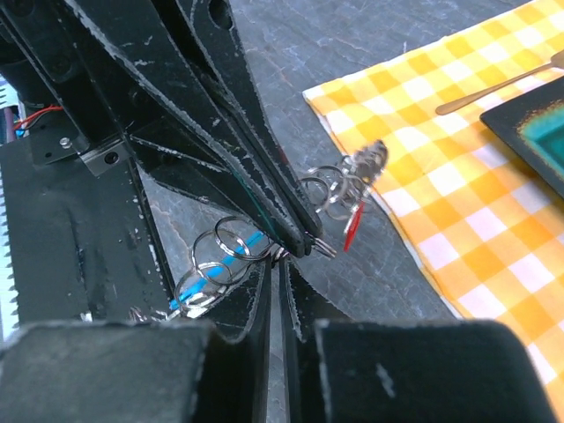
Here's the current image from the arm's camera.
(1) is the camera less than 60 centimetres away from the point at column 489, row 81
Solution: yes
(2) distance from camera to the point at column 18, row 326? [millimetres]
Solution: Estimated at 270 millimetres.
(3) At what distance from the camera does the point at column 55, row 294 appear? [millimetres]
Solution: It's 279 millimetres away.
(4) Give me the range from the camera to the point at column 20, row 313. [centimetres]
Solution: Its depth is about 27.3 centimetres.
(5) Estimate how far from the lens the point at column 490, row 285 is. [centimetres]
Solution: The point at column 490, row 285 sits about 26.5 centimetres away.
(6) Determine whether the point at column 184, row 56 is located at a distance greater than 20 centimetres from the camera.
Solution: no
